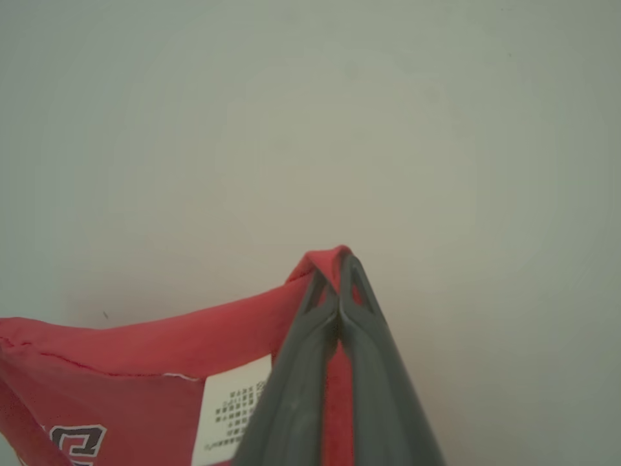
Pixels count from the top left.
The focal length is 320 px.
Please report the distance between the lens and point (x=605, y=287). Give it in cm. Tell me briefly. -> It's 18.8 centimetres away.
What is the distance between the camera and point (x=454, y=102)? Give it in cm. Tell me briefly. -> The camera is 22.8 centimetres from point (x=454, y=102).
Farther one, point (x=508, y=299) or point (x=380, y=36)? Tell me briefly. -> Point (x=380, y=36) is the farther one.
